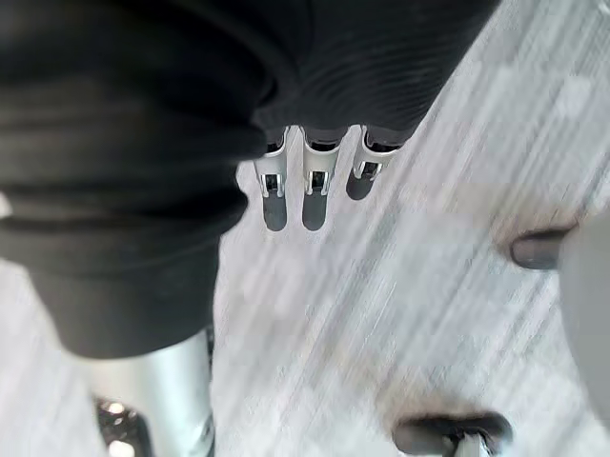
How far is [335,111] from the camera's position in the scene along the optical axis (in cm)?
7.8

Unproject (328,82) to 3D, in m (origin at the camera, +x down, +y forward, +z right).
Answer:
(-0.037, 0.067, 0.007)

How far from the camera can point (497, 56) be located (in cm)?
48.1

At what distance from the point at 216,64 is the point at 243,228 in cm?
61.7

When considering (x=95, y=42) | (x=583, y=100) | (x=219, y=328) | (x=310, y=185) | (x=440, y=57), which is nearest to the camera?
(x=95, y=42)

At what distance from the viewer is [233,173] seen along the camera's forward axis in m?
0.064

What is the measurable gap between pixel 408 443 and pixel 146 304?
60.3 cm

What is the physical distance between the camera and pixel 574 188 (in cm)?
43.2

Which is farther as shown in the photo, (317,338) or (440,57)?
(317,338)

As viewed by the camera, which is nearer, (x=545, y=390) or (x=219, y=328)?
(x=545, y=390)

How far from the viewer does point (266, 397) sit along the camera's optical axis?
609 mm

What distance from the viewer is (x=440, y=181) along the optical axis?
1.652ft

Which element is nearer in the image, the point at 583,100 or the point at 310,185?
the point at 310,185

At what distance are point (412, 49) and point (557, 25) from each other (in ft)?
2.086

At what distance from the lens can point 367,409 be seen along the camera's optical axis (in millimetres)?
532

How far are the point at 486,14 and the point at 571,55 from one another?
1.981 ft

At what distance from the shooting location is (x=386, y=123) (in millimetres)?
88

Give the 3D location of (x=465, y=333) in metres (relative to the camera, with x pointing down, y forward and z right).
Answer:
(0.158, 0.481, 0.282)

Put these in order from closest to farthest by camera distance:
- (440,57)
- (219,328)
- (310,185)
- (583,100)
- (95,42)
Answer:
(95,42) → (440,57) → (310,185) → (583,100) → (219,328)

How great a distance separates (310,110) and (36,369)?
1.198 m

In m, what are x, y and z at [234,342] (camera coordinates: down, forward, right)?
(0.232, 0.647, -0.138)

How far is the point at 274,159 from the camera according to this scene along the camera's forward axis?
0.410 ft

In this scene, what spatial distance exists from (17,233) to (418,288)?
54.0cm
